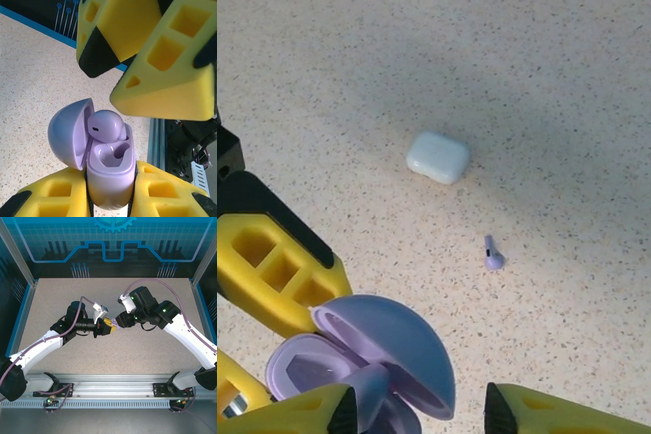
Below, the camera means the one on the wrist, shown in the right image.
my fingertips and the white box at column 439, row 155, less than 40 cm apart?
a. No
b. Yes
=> b
